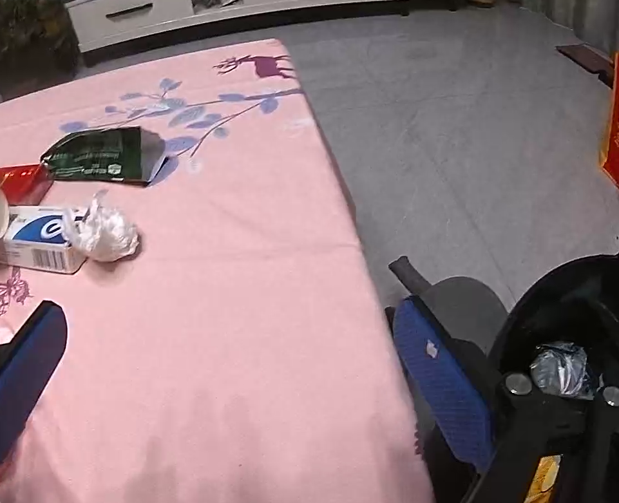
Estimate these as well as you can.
Prompt: Taking 700 millimeters as the threshold, is the flat dark green packet at 104,155 beyond it from the camera? Reply YES or NO.
Response: NO

Prompt: Point 93,317 vs the red packet at 20,181, which is nearer the lens?
Response: point 93,317

Prompt: Check if point 73,12 is closer to camera than point 7,130. Reply YES or NO.
Response: NO

Prompt: Is point 321,9 in front of point 216,56, as seen from the camera? Reply YES or NO.
Response: NO

Prompt: Estimate depth: point 225,23. (Unit: mm) Roughly is fine.
Response: approximately 1598 millimeters

Prompt: Depth estimate for point 531,44, please. (Unit: mm) Roughly is fine.
Response: approximately 1474 millimeters

Prompt: Can you estimate how far the flat dark green packet at 104,155 is from point 93,317? (Unit: mm) Roughly is fine.
Response: approximately 152 millimeters

